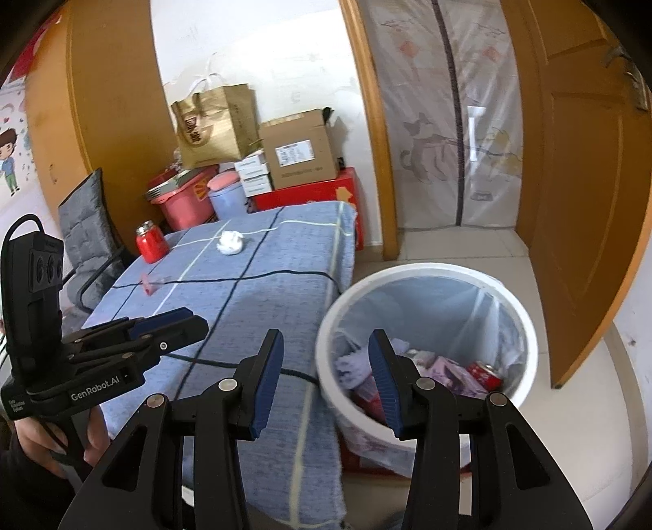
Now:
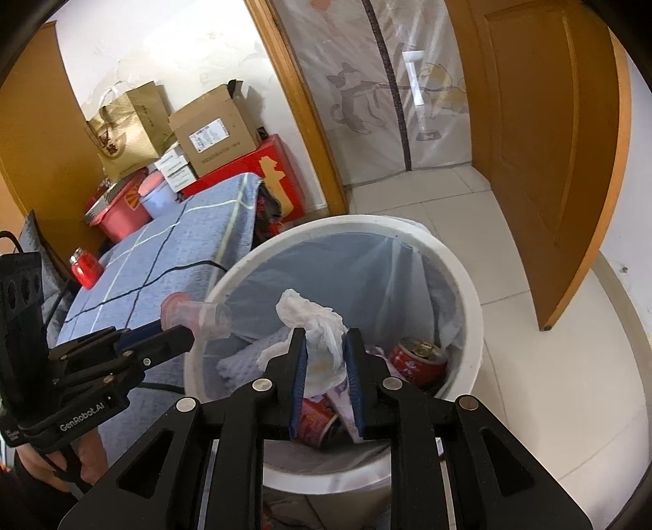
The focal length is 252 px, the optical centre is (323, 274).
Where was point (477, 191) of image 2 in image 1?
[516, 256]
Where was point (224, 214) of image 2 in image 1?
[327, 235]
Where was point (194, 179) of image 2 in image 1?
[269, 190]
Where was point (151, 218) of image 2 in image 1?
[215, 214]
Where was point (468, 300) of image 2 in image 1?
[528, 334]
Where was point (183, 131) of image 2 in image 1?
[271, 141]
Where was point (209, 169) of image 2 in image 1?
[286, 184]
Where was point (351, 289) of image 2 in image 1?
[437, 320]
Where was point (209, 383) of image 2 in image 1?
[333, 375]
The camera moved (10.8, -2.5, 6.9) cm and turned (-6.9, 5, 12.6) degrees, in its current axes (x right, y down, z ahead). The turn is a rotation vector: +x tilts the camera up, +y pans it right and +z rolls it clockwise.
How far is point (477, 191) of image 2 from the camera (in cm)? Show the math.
In image 1: (516, 256)
Lens distortion: too large to triangulate
Depth by eye ≈ 99.8 cm
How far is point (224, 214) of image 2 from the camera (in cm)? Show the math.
In image 1: (327, 235)
Lens distortion: too large to triangulate
Depth by eye ≈ 38.2 cm
